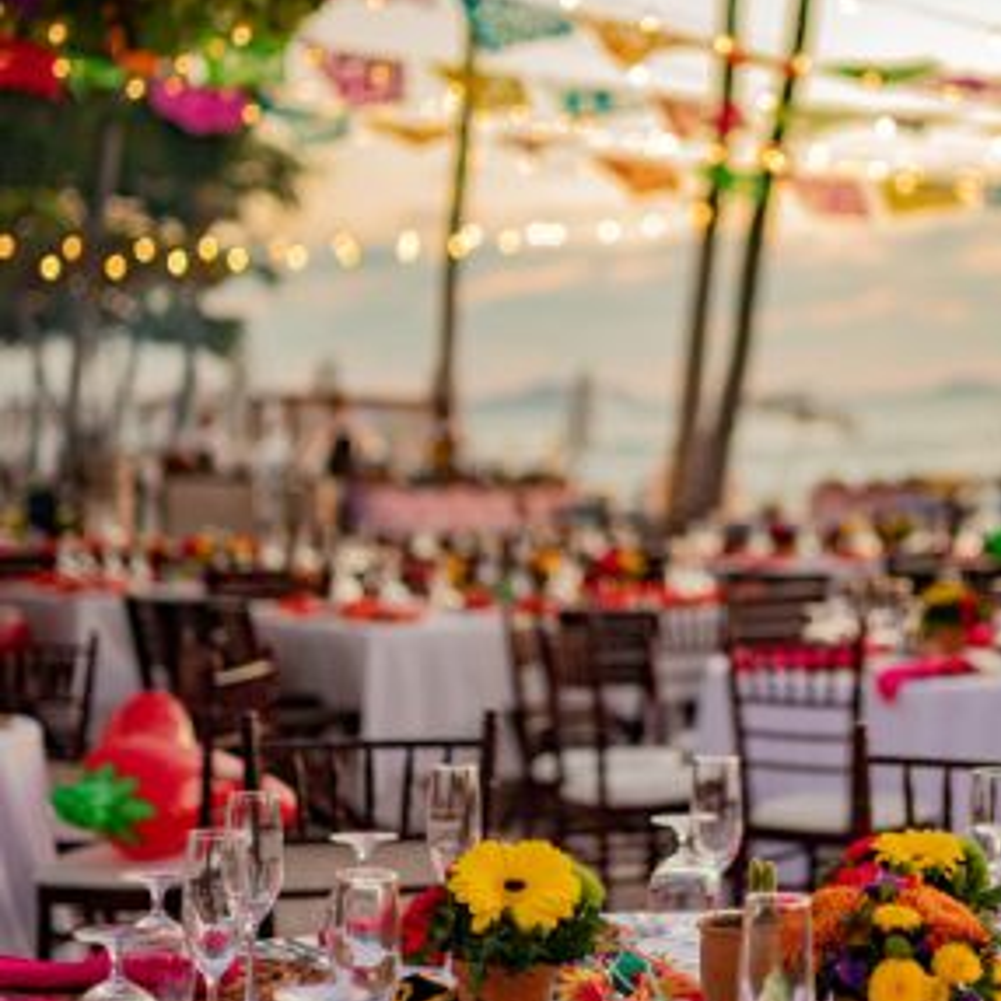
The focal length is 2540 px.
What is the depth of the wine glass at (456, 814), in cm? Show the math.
Opposite edges: (440, 763), (442, 882)
Actual size ≈ 15.0 cm
Size in the image = √((442 - 440)² + (882 - 763)²) = 119 px
Distance from the camera = focal length × actual size / size in the image = 2540 × 15.0 / 119 = 320.2 cm
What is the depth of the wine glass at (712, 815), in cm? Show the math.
Opposite edges: (716, 755), (715, 875)
Actual size ≈ 15.8 cm
Size in the image = √((716 - 715)² + (875 - 755)²) = 120 px
Distance from the camera = focal length × actual size / size in the image = 2540 × 15.8 / 120 = 334.4 cm
